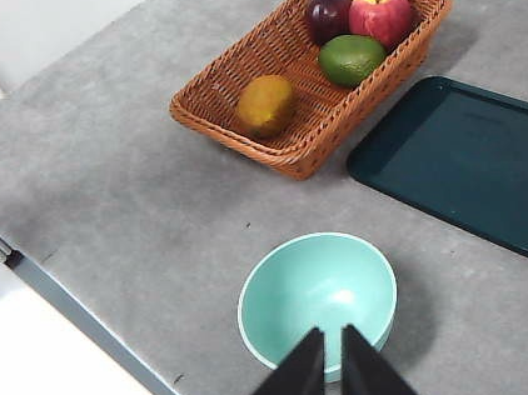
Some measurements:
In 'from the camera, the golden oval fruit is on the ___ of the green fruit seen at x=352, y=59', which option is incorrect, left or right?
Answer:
Right.
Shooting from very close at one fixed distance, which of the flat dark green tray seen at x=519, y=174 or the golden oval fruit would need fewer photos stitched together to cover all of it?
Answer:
The golden oval fruit.
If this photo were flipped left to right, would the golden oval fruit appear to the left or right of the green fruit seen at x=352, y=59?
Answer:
Right.
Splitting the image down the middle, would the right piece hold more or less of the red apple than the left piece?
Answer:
More.
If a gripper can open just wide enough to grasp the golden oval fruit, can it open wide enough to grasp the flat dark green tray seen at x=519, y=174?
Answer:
No.
